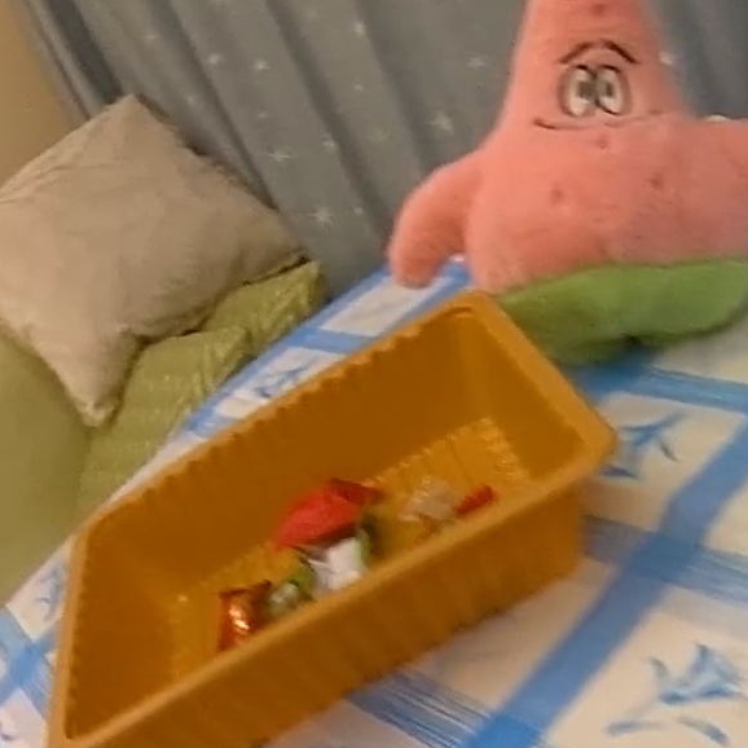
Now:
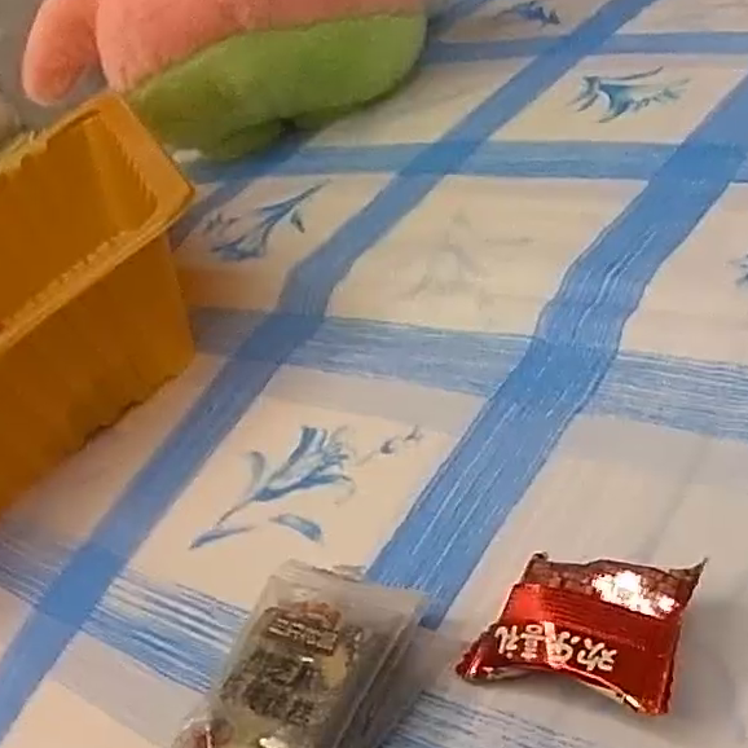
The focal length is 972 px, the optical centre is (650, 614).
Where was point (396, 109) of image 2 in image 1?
[734, 343]
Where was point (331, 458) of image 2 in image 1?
[727, 677]
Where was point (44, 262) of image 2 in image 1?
[409, 435]
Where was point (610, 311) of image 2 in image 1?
out of view
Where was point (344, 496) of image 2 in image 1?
[743, 710]
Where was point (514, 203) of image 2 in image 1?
out of view
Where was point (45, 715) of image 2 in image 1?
out of view
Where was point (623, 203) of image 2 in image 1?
out of view
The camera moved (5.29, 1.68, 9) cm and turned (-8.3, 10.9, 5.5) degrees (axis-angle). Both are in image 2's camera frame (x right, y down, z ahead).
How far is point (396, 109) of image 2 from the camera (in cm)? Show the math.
In image 1: (734, 343)
Lens distortion: too large to triangulate
Depth by eye: about 40.6 cm
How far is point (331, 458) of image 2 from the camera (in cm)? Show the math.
In image 1: (727, 677)
Lens distortion: too large to triangulate
Depth by eye: about 26.8 cm
